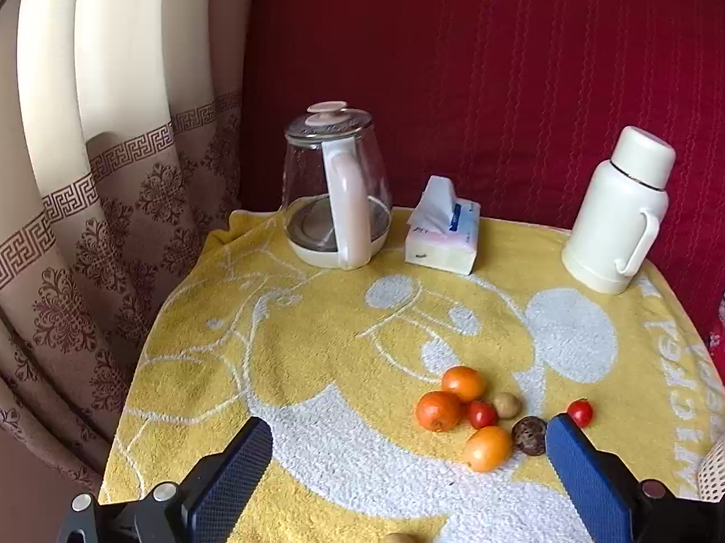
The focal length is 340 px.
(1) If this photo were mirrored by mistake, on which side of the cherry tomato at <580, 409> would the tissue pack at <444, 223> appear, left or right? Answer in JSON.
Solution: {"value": "right"}
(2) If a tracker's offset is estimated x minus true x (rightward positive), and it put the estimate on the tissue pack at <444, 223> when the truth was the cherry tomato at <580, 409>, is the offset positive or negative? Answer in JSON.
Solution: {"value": "negative"}
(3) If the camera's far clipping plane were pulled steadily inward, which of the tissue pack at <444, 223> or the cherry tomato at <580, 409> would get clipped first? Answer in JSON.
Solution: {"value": "the tissue pack"}
